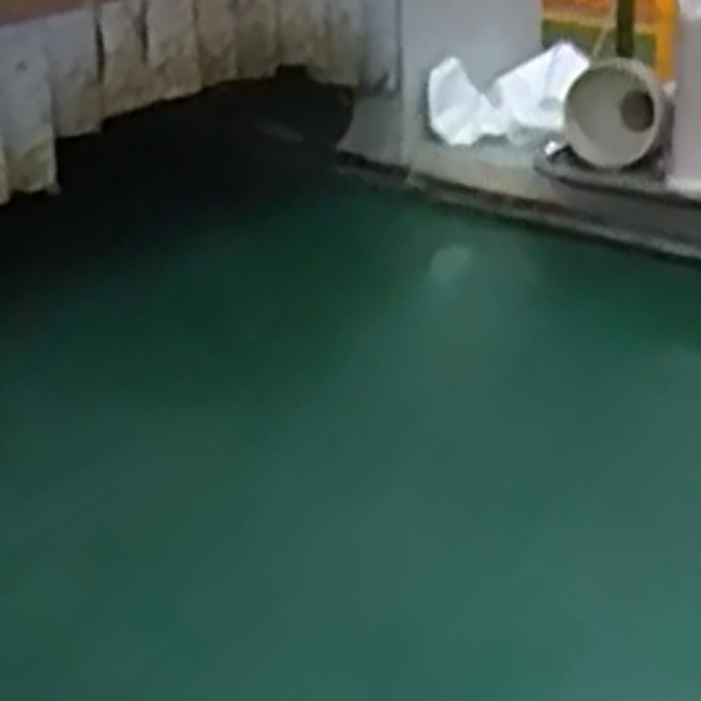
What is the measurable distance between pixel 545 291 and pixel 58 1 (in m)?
0.52

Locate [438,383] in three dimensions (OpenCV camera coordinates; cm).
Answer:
(6.6, 2.4, 117.1)

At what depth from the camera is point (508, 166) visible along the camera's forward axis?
4.332 feet

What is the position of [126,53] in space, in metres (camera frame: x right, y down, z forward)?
(-0.161, -0.213, 1.114)

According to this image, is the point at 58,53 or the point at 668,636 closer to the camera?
the point at 668,636

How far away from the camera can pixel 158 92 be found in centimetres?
115.9

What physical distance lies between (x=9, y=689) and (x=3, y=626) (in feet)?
0.12

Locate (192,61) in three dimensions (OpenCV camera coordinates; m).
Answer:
(-0.119, -0.218, 1.169)

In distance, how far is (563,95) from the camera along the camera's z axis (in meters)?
1.37

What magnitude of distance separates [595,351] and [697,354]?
92mm

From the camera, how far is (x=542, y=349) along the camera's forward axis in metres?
1.37

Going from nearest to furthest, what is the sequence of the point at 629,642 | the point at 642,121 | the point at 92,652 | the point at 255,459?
1. the point at 629,642
2. the point at 92,652
3. the point at 255,459
4. the point at 642,121

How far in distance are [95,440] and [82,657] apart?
0.550 feet

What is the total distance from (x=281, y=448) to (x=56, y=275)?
0.699 ft

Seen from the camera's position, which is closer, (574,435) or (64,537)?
(64,537)

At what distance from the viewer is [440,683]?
0.76 meters

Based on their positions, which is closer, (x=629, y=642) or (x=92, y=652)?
(x=629, y=642)

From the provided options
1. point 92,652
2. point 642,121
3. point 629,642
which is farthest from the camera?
point 642,121

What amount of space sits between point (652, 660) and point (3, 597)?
0.40 m

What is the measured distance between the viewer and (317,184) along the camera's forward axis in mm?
1460

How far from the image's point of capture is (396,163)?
1405 millimetres

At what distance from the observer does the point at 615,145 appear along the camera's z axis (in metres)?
1.32

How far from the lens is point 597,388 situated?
1.34 meters
